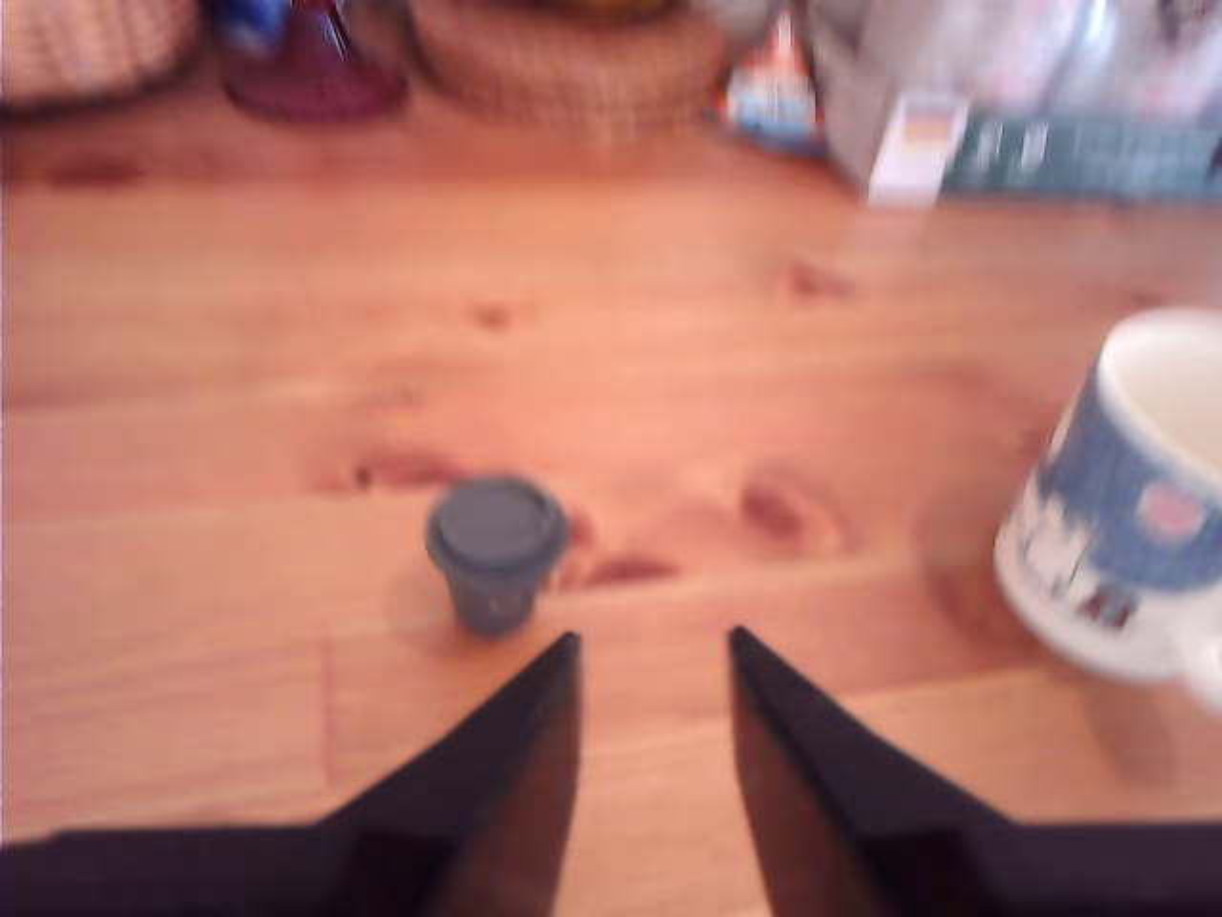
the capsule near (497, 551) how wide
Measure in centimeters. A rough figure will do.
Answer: About 3 centimeters.
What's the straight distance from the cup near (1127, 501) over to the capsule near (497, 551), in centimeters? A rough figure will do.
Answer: About 16 centimeters.
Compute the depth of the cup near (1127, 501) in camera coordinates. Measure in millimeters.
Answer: About 227 millimeters.
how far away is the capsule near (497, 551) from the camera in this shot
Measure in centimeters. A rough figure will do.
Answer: About 21 centimeters.
